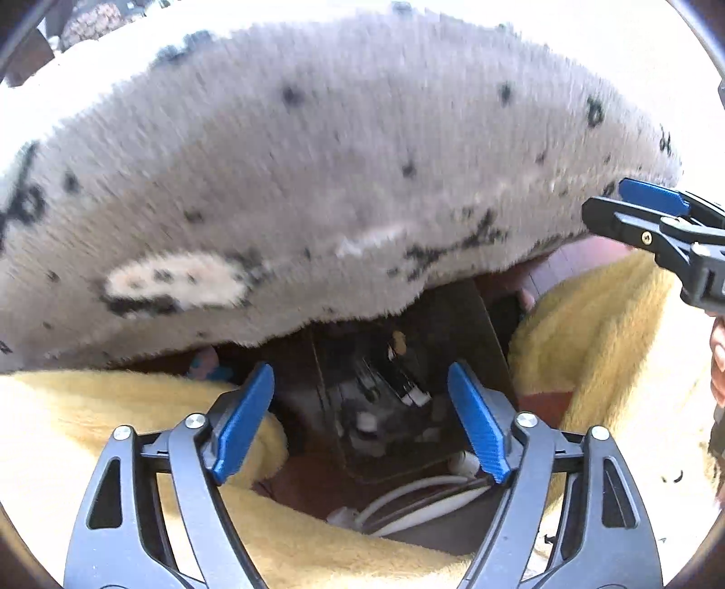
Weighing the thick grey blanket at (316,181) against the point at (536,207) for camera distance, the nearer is the thick grey blanket at (316,181).
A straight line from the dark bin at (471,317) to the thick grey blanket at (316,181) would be 10.3 inches long.
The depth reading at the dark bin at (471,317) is 12.3 inches.
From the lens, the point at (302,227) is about 5.1 inches away.
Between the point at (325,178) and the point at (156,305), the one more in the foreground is the point at (325,178).
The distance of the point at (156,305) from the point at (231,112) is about 4.7 inches.
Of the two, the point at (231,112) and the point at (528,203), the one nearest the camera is the point at (231,112).
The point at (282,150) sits 3.7 inches from the camera.
